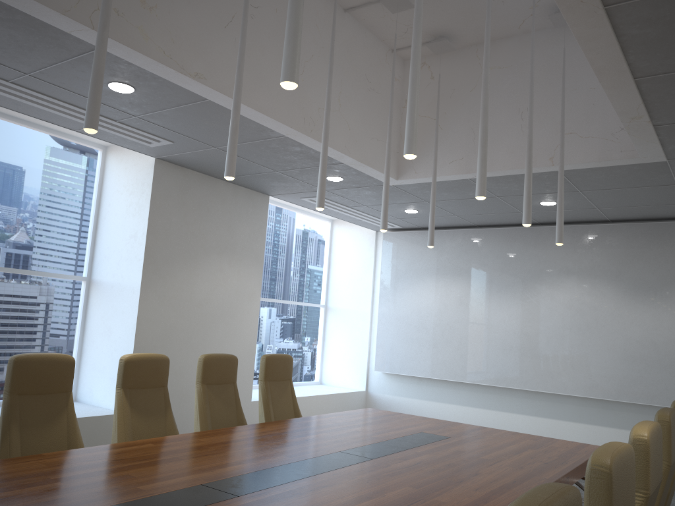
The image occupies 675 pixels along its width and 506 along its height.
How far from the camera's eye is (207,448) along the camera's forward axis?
146 inches

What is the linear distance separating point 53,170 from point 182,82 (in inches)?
127

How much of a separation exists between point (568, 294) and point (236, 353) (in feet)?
15.9

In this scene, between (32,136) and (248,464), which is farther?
(32,136)

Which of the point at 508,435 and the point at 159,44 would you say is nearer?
the point at 159,44

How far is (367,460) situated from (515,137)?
3.96 metres

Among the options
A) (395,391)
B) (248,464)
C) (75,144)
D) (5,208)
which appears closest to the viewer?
(248,464)

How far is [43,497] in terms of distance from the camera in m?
2.55

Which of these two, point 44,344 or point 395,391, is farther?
point 395,391

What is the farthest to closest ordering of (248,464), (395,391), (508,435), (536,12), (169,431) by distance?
(395,391)
(536,12)
(508,435)
(169,431)
(248,464)

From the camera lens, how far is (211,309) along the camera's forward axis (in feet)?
24.5

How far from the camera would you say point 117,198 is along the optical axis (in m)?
7.09

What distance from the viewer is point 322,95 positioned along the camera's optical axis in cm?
577

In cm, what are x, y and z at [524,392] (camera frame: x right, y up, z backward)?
(285, -212, -890)

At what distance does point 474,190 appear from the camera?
285 inches

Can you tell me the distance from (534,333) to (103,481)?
7.18 metres

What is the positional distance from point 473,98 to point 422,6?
359 cm

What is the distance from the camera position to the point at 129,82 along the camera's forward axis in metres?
4.60

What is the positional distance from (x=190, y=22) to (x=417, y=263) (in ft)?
21.1

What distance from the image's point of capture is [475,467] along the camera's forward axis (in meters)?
3.72

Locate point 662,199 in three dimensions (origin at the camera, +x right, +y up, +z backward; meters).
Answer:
(3.90, 0.64, -7.00)

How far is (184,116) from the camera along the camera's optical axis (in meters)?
5.29

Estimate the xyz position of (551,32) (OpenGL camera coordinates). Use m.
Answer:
(2.25, 2.32, -6.15)
